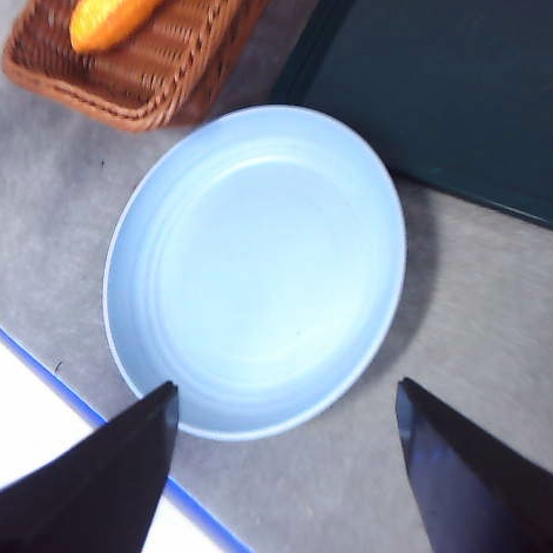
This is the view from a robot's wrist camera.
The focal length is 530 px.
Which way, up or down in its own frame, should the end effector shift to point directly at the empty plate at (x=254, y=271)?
down
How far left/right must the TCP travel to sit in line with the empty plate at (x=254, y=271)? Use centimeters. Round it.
2 left
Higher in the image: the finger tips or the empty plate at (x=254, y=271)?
the empty plate at (x=254, y=271)
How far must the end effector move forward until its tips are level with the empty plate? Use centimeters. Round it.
20
